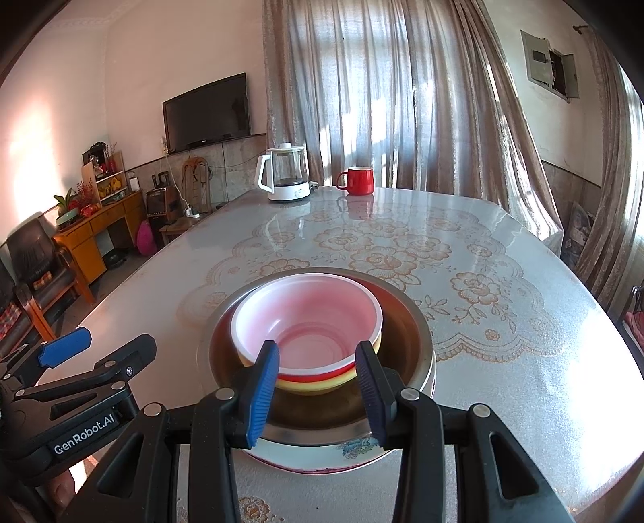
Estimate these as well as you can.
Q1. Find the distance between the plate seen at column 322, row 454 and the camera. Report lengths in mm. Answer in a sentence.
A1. Looking through the camera, the plate seen at column 322, row 454 is about 122 mm away.

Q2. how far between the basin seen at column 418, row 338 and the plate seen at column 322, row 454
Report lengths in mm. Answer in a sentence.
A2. The distance of the basin seen at column 418, row 338 from the plate seen at column 322, row 454 is about 103 mm.

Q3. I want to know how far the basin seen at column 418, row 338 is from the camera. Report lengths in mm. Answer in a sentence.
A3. From the viewpoint of this photo, the basin seen at column 418, row 338 is 164 mm away.

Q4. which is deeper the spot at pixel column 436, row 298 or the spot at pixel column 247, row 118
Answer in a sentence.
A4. Between the spot at pixel column 436, row 298 and the spot at pixel column 247, row 118, the more distant from the lens is the spot at pixel column 247, row 118.

